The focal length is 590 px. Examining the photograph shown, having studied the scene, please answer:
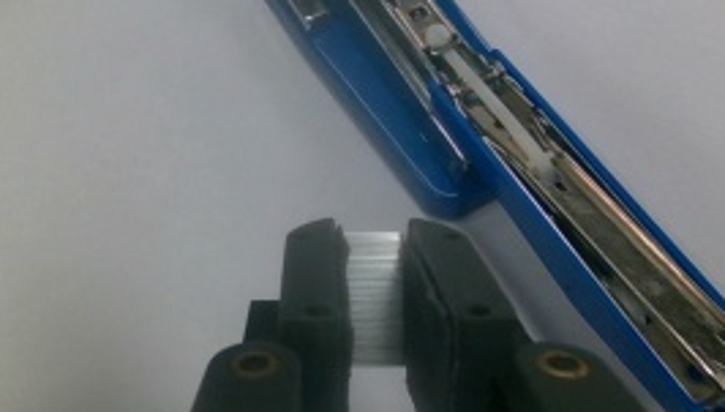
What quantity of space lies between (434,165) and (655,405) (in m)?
0.09

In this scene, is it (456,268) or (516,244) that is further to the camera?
(516,244)

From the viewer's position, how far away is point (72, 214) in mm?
195

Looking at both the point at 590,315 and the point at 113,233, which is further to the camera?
the point at 113,233

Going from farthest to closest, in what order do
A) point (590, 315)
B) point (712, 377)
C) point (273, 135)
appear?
point (273, 135) → point (590, 315) → point (712, 377)

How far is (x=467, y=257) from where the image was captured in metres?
0.09

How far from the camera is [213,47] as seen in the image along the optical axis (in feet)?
0.74

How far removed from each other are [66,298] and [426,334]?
0.468 ft

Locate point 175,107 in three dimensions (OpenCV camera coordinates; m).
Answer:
(-0.069, -0.036, 0.214)

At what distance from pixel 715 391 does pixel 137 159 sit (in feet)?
0.59

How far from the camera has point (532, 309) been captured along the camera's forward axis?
0.18m

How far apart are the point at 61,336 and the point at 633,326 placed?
160mm

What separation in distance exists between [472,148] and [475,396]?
10.9cm

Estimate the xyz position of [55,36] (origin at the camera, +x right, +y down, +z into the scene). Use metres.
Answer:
(-0.124, -0.068, 0.232)

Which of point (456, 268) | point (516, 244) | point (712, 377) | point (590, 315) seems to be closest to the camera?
point (456, 268)

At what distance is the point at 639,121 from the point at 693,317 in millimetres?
90

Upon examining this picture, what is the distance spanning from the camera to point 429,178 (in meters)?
0.19

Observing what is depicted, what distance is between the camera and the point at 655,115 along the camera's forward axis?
208 millimetres

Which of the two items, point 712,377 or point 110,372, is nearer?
point 712,377

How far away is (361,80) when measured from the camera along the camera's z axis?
0.21m

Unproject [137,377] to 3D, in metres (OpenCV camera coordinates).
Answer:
(-0.067, 0.051, 0.169)

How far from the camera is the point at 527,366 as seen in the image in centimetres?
6.9

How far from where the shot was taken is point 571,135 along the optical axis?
0.17 metres
